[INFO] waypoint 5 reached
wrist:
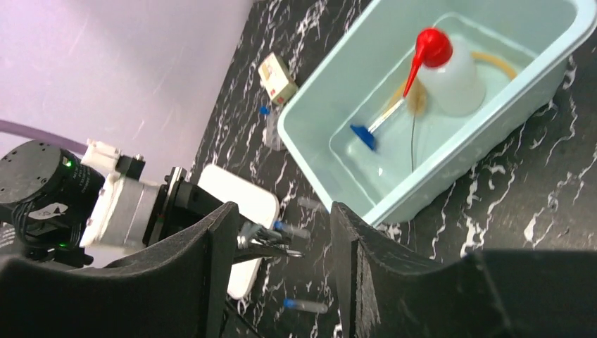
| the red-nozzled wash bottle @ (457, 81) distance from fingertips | 29.4 cm |
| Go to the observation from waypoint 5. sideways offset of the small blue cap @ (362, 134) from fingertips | 10.7 cm right |
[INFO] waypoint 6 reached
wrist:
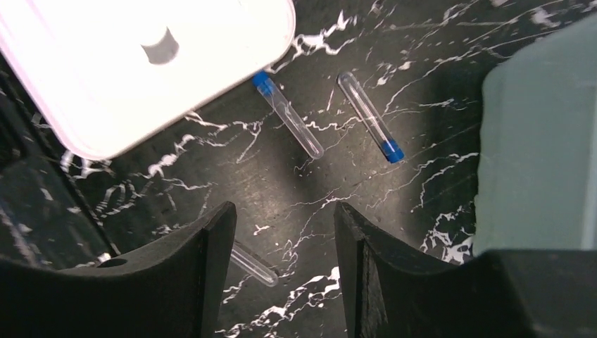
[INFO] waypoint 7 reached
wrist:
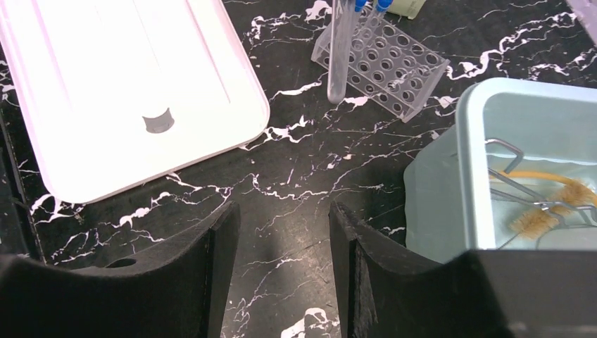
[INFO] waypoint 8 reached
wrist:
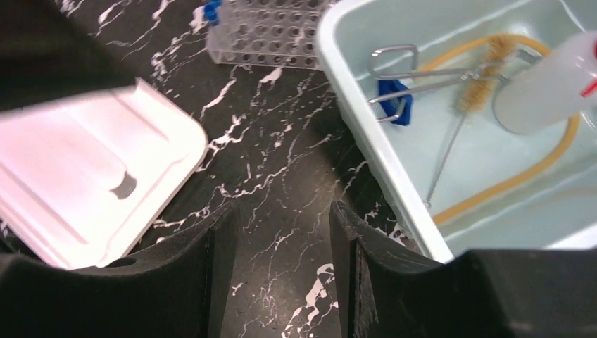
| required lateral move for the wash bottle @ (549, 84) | right |
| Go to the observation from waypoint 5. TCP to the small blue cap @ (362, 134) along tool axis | 25.4 cm |
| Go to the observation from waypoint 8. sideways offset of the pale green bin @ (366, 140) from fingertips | 5.2 cm right |
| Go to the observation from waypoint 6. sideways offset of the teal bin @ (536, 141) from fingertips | 14.2 cm right |
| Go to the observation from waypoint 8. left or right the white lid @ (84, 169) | left |
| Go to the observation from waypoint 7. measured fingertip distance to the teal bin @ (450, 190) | 13.9 cm |
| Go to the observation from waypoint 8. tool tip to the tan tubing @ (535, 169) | 31.2 cm |
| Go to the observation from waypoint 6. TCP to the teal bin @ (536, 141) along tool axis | 3.9 cm |
